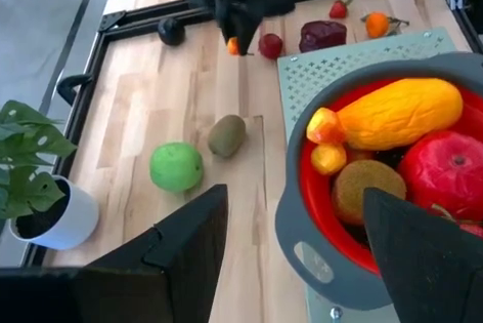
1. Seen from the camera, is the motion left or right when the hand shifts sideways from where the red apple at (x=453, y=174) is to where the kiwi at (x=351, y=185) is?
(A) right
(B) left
(B)
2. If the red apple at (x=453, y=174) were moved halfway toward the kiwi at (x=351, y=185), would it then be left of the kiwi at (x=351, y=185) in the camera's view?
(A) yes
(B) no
(B)
